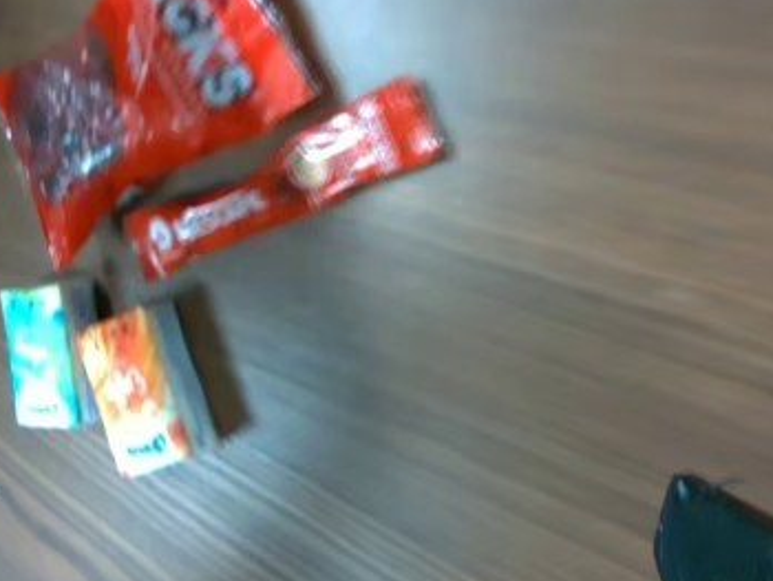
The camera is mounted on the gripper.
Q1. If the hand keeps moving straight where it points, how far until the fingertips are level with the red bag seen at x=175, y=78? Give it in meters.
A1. 0.23

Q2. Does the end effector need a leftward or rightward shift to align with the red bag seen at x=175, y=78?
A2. left

